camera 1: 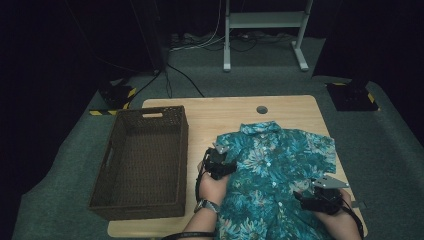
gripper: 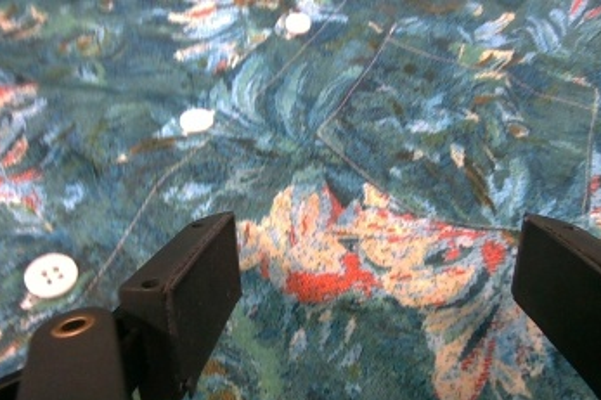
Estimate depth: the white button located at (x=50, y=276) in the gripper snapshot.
5 in.

